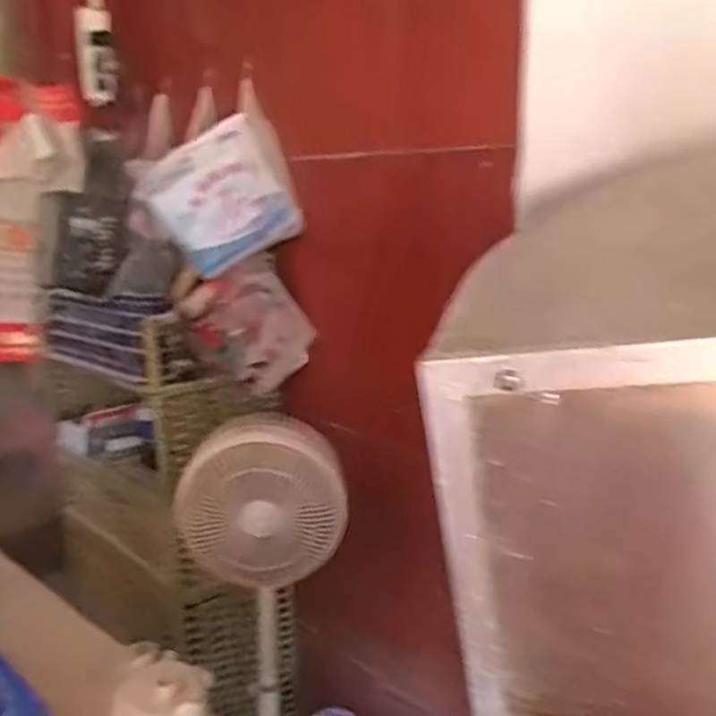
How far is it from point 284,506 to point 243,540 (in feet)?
0.260

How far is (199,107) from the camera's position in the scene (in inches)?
54.88

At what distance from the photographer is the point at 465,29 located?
1.141 meters

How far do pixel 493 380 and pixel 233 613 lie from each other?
1.198 m

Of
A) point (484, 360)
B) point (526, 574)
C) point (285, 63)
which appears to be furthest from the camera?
point (285, 63)

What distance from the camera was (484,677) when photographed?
52.3 cm

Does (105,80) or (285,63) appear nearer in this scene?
(285,63)

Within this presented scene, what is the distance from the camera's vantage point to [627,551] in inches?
18.16

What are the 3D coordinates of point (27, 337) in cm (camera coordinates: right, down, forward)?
(-71.8, -4.4, 154.9)

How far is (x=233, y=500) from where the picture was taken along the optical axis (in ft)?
3.467

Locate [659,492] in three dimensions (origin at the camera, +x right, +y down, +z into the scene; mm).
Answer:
(186, 83, 441)

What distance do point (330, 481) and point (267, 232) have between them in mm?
497

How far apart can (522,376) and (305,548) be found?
74.3cm

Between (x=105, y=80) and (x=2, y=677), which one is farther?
(x=105, y=80)

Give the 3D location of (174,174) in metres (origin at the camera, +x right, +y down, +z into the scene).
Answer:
(-0.333, -0.333, 1.298)

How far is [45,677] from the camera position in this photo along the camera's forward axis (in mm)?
1376

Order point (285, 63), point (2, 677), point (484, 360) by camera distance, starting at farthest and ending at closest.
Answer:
point (285, 63), point (2, 677), point (484, 360)

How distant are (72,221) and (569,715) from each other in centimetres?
126.0

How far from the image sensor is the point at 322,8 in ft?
3.818

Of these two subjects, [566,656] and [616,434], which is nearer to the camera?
[616,434]

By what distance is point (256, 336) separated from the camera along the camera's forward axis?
1.333m

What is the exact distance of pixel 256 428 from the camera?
1.057 metres

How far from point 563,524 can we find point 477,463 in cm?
7.0
